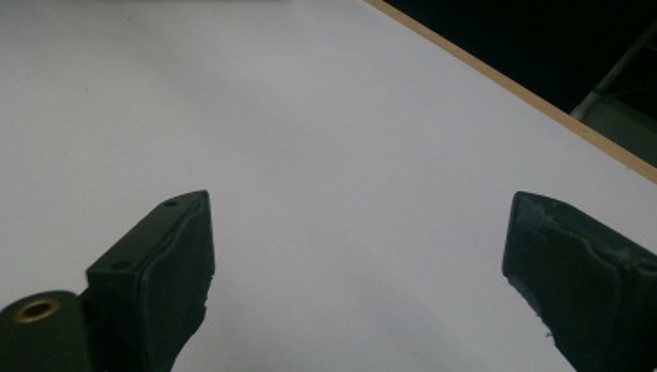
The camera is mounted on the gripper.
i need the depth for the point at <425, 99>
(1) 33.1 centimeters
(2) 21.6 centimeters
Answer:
1
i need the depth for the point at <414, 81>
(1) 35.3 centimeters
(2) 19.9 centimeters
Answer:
1
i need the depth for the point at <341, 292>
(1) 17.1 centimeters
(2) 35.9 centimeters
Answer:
1
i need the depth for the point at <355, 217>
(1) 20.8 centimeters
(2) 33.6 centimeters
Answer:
1
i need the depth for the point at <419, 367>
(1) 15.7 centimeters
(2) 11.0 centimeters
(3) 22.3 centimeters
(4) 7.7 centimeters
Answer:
1
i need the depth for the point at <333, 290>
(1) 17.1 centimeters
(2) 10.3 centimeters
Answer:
1
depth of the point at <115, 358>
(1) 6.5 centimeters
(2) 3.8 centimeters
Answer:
1
